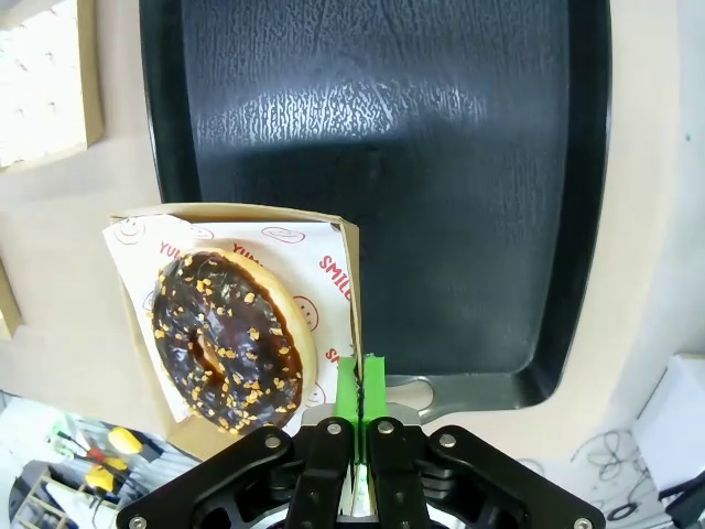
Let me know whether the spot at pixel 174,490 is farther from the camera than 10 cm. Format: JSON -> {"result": false}
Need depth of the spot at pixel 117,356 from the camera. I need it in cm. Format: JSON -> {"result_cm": 35.4}
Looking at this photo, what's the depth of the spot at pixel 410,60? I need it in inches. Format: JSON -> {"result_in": 8.4}
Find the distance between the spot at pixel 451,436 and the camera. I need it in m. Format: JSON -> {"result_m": 0.096}
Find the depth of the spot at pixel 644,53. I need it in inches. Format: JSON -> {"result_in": 7.5}
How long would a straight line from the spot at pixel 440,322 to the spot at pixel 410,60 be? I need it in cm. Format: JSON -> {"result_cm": 18.4}
